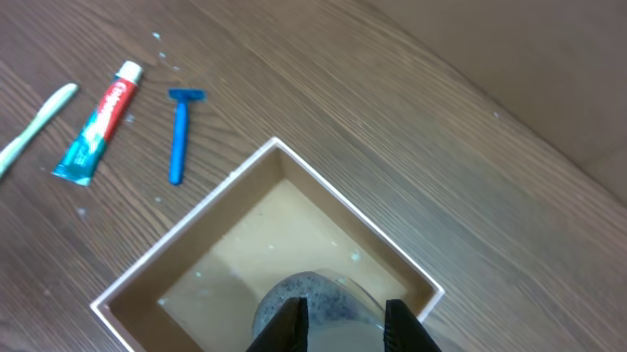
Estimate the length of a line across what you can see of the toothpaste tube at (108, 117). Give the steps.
Actual span ≈ 14.5 cm
Edges: (69, 179), (141, 69)
Span in pixels = √((141 - 69)² + (179 - 69)²) = 131 px
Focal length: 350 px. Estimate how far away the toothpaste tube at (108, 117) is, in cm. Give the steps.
Depth = focal length × actual span / span in pixels = 350 × 14.5 / 131 = 38.7 cm
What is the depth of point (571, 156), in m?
0.423
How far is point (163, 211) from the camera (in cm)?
37.3
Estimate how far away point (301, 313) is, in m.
0.090
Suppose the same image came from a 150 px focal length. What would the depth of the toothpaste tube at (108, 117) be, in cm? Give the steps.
Depth = focal length × actual span / span in pixels = 150 × 14.5 / 131 = 16.6 cm
